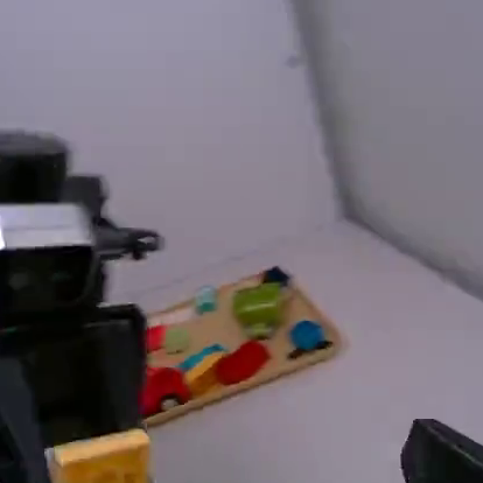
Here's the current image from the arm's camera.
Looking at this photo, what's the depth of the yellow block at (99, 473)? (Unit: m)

I'd estimate 0.153 m.

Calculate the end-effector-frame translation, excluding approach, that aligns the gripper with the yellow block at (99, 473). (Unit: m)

Move the gripper 0.030 m to the left and 0.052 m down.

